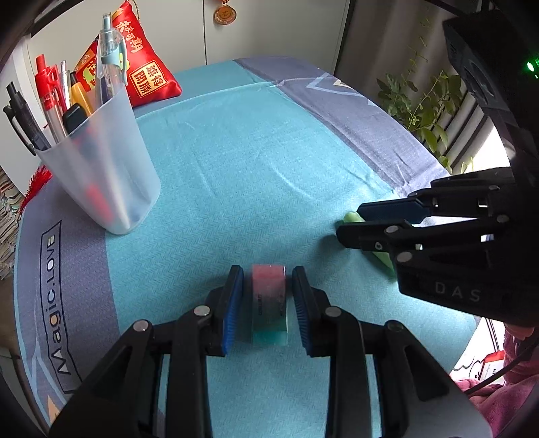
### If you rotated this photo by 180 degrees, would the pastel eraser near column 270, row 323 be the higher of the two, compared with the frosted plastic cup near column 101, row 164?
yes

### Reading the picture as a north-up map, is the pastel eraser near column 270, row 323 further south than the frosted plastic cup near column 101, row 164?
yes

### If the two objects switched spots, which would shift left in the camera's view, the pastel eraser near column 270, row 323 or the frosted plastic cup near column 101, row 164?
the pastel eraser

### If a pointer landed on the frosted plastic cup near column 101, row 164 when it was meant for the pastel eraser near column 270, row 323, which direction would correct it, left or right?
right

